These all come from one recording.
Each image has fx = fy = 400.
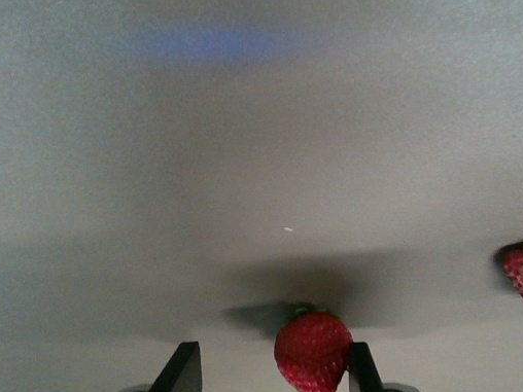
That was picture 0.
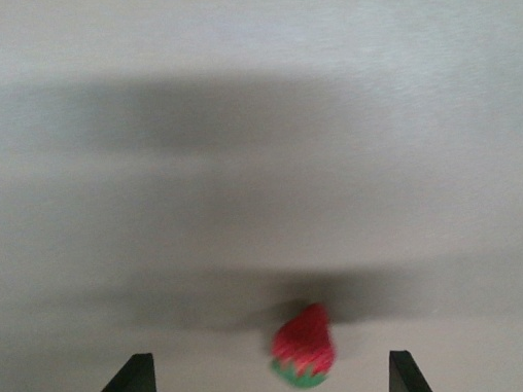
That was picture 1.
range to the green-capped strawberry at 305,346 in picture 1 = 0.183 m
